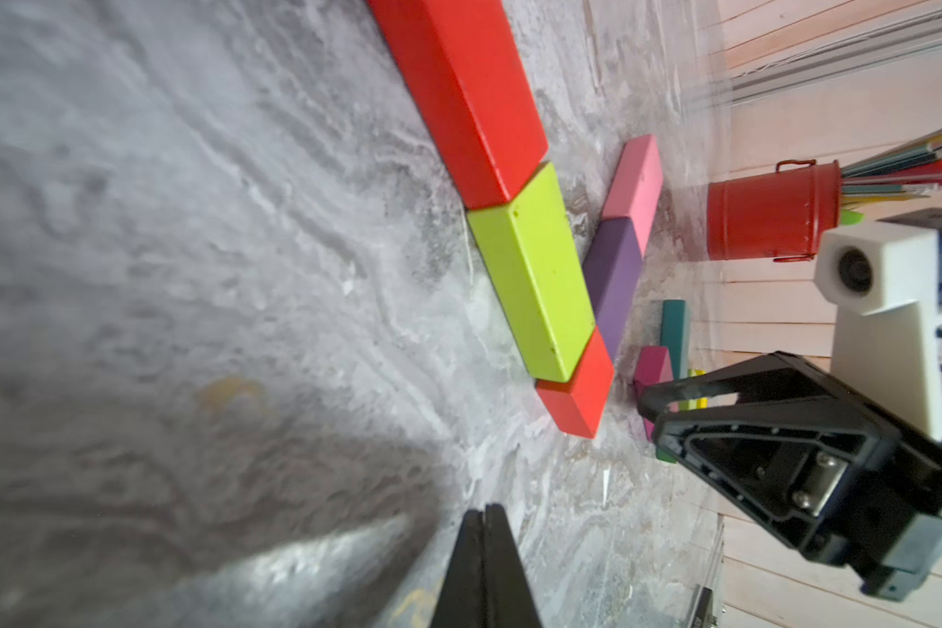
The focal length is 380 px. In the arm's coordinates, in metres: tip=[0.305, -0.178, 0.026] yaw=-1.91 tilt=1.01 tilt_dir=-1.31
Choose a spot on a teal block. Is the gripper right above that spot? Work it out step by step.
Teal block: at (676, 329)
Where the gripper would land: (452, 509)
Offset right in the picture ≈ 0.223 m
Offset up in the picture ≈ 0.042 m
Picture right, in the arm's axes = (cos(yaw), sin(yaw)) = (cos(-1.91), sin(-1.91)) = (-0.333, -0.943)
Picture up, in the arm's axes = (-sin(yaw), cos(yaw)) = (0.943, -0.333)
Move = offset right × picture right + offset up × picture up = 0.223 × (-0.333, -0.943) + 0.042 × (0.943, -0.333) = (-0.035, -0.224) m
Goal = tip + move = (0.305, -0.178) + (-0.035, -0.224) = (0.270, -0.402) m
Length of the move = √((-0.035)² + (-0.224)²) = 0.227 m
Lined up (within 0.02 m)? 0.227 ≥ 0.02, so no
